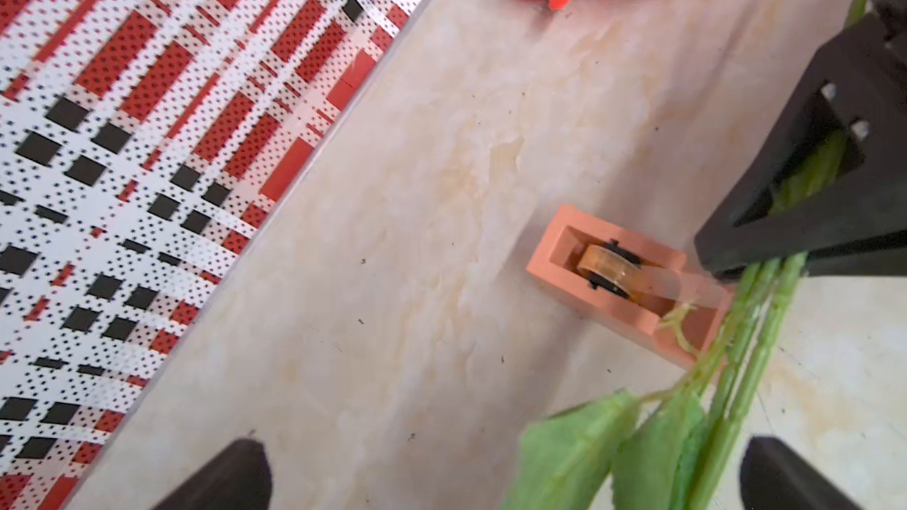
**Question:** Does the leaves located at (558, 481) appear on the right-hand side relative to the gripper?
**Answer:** Yes.

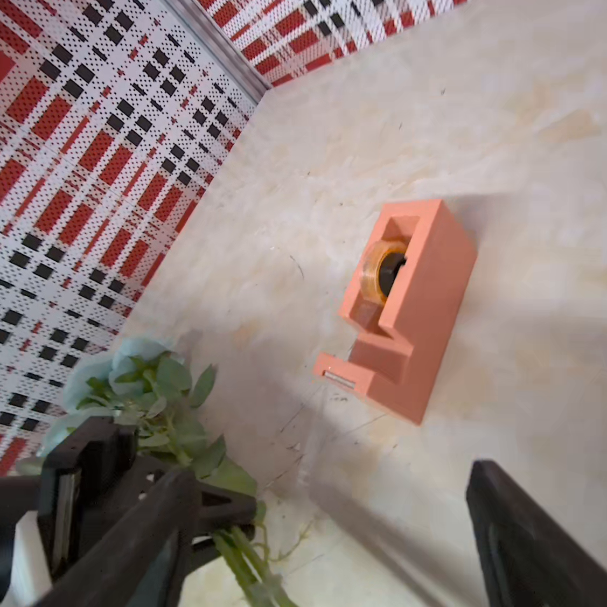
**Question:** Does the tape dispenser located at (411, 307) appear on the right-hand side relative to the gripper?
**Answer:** Yes.

